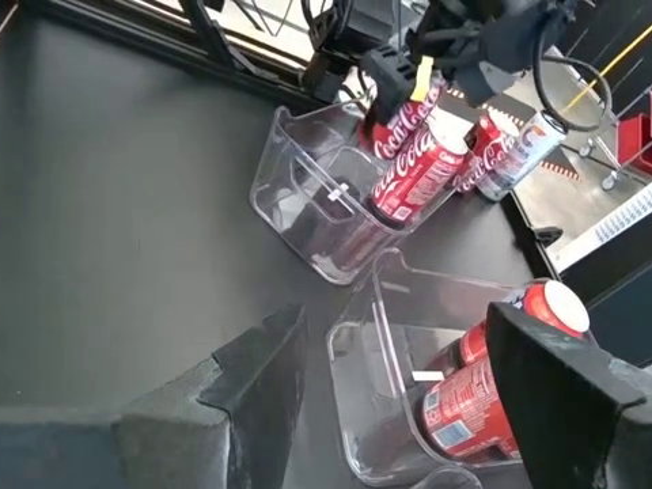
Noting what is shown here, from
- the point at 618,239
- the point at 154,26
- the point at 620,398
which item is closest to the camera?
the point at 620,398

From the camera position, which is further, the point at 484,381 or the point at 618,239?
the point at 618,239

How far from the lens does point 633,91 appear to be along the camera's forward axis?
11.702ft

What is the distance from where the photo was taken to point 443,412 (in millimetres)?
370

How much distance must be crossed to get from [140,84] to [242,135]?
0.401ft

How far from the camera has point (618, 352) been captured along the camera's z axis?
148.8 centimetres

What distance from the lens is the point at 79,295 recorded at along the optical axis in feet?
1.109

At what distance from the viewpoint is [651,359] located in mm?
1490

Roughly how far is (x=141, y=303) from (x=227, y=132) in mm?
251

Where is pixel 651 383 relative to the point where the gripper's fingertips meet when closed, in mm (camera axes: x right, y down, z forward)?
(31, 3, -46)

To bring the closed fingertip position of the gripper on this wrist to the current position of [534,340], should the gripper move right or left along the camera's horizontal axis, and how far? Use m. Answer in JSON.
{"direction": "right", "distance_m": 0.021}

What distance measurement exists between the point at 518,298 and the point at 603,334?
1.288 metres

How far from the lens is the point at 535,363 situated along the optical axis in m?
0.079

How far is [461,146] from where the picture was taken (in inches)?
19.39

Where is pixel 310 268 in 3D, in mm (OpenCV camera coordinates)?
(-15, 25, 461)

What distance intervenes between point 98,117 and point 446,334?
0.428 meters

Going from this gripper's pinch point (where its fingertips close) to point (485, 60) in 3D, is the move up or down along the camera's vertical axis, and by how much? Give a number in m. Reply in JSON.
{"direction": "up", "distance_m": 0.194}

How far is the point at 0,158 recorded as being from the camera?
0.377 metres

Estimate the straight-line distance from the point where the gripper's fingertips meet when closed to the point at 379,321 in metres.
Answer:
0.216

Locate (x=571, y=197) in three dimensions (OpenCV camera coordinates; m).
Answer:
(1.834, -0.351, 3.162)

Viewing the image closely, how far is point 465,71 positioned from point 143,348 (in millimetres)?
381

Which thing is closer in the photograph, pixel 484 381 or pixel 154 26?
pixel 484 381

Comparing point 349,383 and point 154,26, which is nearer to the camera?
point 349,383

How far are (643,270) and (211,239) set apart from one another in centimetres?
131.9

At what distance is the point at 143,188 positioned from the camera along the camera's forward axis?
42.5 cm

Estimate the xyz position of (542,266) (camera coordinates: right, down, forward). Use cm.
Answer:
(33.7, 3.5, 66.1)

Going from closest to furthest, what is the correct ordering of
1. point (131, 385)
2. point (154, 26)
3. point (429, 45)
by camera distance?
1. point (131, 385)
2. point (429, 45)
3. point (154, 26)
